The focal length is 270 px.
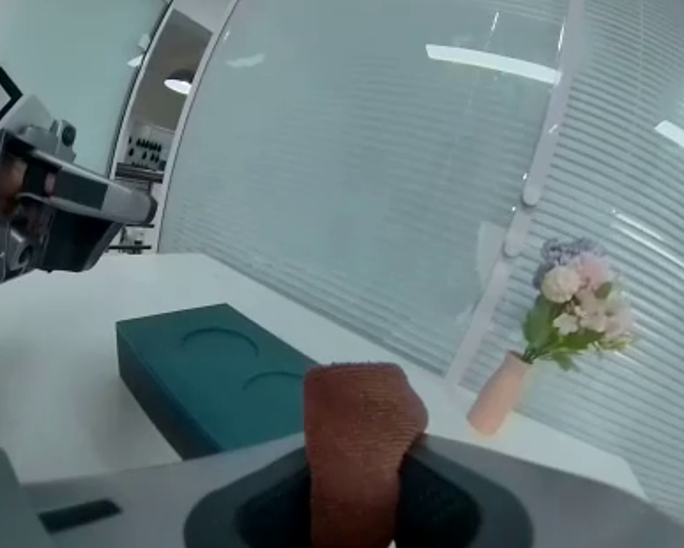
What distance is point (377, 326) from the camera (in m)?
0.576

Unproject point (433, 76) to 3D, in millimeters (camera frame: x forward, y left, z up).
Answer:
(489, -189, 428)

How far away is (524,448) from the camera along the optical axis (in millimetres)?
328

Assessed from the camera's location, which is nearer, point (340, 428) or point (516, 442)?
point (340, 428)

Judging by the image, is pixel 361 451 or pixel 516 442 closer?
pixel 361 451

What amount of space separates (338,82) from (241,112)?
13.18 inches

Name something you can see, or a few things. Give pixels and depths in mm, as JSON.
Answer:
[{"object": "cloth", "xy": [361, 396], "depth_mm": 78}]

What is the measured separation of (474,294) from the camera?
476 millimetres

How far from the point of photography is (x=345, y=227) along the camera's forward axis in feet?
1.982

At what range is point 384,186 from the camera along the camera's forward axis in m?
0.556

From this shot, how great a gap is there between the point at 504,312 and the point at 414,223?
24.8 centimetres

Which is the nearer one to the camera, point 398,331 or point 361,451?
point 361,451

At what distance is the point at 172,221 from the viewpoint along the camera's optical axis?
0.918m

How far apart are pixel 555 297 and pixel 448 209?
285 millimetres

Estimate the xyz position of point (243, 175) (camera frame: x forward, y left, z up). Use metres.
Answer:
(0.744, 0.289, 0.287)

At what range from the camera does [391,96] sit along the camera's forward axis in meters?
0.537

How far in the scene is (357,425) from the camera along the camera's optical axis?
0.243 ft

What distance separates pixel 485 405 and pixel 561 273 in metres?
0.229
